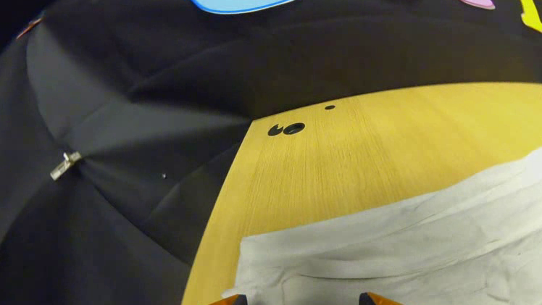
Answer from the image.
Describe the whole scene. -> A pale cloth with folds lies over part of a yellowish wood-grain surface that has a few small dark marks near its far corner. Black, creased material fills the background, with parts of blue, pink and yellow shapes at the top edge. Two orange tips poke in at the bottom of the view.
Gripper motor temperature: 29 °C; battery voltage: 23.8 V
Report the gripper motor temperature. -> 29 °C
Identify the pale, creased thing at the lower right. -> It is a piece of whitish-grey cloth.
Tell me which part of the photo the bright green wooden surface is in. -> The wooden surface is yellowish, not green; it's in the middle and right.
nearer the camera? point (269,96) or the point at pixel (388,147) -> I'd say the point at pixel (388,147).
